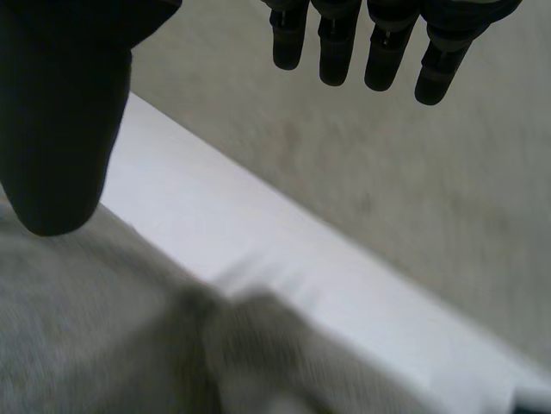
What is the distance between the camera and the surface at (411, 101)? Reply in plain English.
21.3 inches.
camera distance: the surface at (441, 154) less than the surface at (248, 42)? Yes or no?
yes
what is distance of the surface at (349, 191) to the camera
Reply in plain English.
Looks like 23.7 inches.
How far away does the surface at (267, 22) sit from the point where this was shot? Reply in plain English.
The depth is 23.9 inches.
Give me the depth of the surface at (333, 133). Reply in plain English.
It's about 23.5 inches away.
